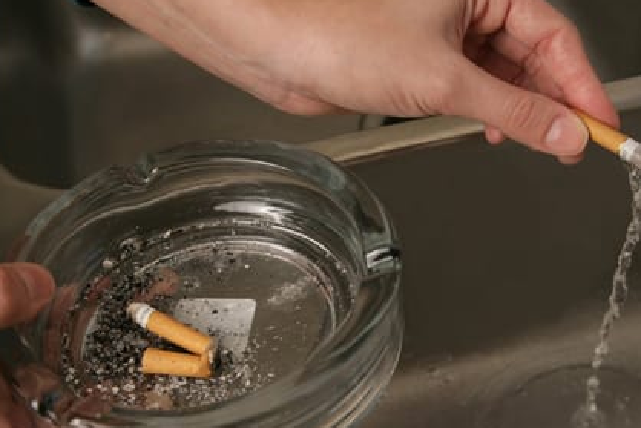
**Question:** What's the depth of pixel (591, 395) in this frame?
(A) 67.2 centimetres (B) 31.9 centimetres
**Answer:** (A)

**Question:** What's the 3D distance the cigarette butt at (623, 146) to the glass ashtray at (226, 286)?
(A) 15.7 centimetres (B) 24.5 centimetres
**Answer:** (A)

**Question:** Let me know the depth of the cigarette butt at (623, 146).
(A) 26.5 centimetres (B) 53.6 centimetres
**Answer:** (B)

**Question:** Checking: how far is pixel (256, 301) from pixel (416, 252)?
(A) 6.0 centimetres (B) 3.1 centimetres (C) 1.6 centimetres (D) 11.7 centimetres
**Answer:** (D)

